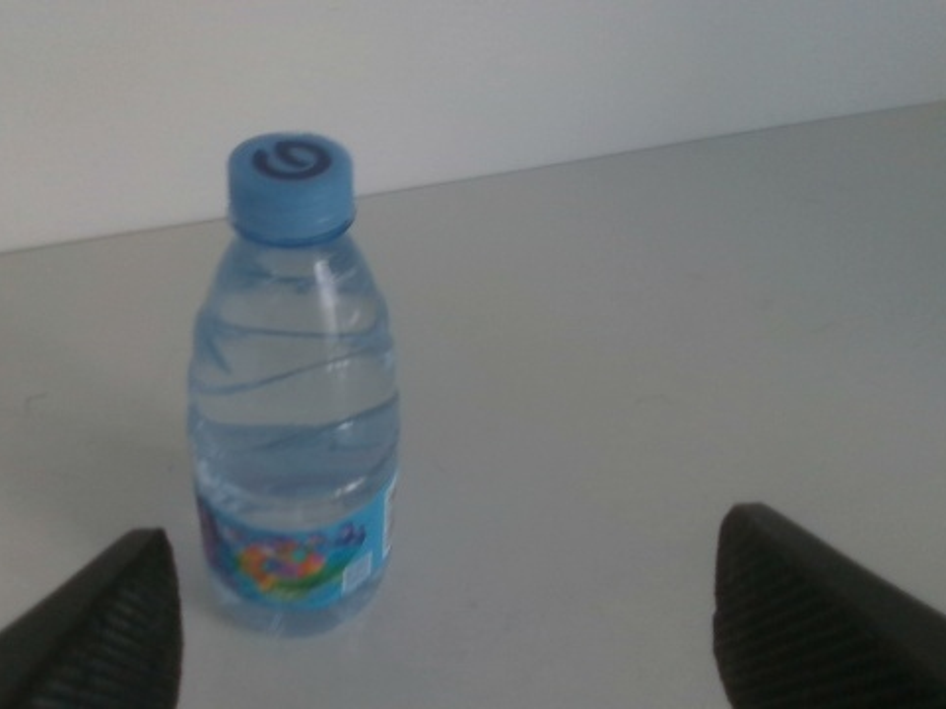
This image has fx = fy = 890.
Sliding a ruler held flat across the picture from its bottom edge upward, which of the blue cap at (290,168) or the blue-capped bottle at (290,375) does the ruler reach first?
the blue-capped bottle

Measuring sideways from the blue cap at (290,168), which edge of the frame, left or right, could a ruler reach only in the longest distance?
right

